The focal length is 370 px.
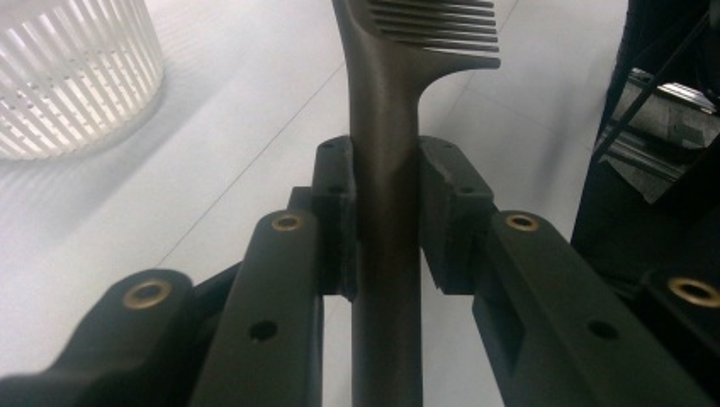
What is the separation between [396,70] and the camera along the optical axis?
9.2cm

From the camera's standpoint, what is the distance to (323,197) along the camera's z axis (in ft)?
0.263

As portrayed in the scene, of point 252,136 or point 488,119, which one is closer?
point 252,136

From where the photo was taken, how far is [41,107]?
181 mm

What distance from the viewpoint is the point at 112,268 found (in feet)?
0.627

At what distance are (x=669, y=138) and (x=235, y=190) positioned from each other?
1.464 metres

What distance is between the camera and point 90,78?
0.629 ft

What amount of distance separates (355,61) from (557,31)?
347 millimetres

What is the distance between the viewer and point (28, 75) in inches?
6.57

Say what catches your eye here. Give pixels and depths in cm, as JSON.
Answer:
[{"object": "handle", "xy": [386, 170], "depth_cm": 9.3}]

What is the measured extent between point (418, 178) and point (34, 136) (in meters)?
0.211

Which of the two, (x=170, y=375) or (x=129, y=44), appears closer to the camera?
(x=170, y=375)

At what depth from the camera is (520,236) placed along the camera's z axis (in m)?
0.074

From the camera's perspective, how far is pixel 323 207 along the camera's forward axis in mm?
81

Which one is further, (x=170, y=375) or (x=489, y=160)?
(x=489, y=160)

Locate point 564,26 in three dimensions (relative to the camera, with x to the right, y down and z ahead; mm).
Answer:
(200, -174, 358)

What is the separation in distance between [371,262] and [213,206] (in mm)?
148

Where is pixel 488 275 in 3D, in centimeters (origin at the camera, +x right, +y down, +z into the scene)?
(2.7, 1.5, 7.8)
